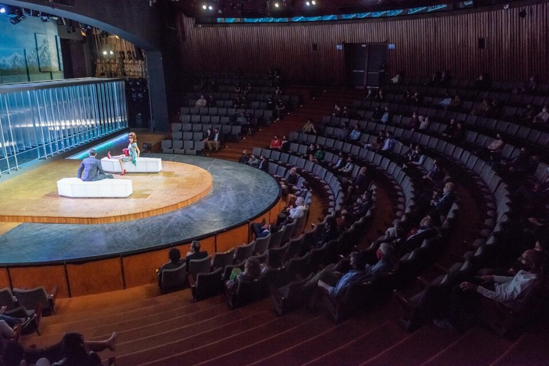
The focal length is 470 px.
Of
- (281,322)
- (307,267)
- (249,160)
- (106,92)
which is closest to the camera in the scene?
(281,322)

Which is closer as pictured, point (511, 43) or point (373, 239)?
point (373, 239)

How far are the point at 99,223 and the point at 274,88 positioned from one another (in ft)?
29.9

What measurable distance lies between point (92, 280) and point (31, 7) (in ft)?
19.4

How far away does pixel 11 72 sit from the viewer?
11.6 m

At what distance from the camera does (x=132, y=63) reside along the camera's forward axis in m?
16.4

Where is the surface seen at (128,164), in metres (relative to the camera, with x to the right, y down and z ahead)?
(-2.93, -0.37, 9.54)

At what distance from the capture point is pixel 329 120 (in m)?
12.2

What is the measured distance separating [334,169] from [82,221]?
475 centimetres

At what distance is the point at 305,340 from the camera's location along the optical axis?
3.43 m

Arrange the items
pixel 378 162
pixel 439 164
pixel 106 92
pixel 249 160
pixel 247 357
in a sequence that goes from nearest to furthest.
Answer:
pixel 247 357, pixel 439 164, pixel 378 162, pixel 249 160, pixel 106 92

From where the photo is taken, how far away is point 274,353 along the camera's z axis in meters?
3.27

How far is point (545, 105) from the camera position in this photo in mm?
8336

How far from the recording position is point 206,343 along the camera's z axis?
362cm

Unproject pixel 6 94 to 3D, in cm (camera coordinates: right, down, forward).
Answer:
(-511, -168, 904)

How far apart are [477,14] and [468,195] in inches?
283

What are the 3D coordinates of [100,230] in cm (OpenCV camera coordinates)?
(-247, 68, 675)

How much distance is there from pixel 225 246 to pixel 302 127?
277 inches

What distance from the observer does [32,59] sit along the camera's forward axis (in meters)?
12.6

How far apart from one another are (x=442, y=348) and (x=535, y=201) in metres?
3.34

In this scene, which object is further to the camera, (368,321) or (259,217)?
(259,217)

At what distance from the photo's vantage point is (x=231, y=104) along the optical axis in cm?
1439

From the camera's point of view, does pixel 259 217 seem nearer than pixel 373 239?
No
